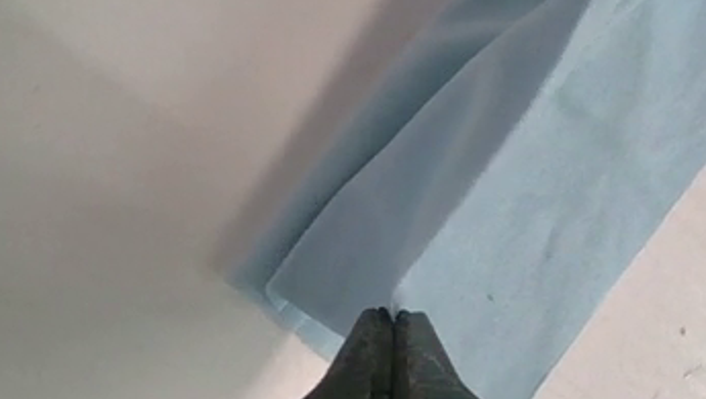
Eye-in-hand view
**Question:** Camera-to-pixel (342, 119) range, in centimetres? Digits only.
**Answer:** 17.1

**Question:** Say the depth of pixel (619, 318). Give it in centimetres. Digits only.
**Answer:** 19.1

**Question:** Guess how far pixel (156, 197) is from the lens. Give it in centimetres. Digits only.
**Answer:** 16.5

